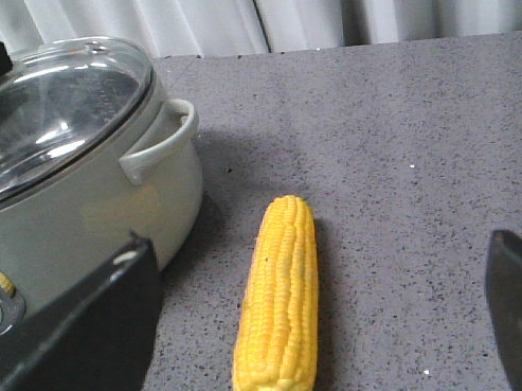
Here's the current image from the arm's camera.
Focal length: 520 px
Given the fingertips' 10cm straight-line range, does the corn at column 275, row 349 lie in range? Nope.
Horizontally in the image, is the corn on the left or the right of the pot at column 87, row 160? Right.
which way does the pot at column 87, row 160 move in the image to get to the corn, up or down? Down.
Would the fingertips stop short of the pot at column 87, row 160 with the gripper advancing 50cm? Nope.
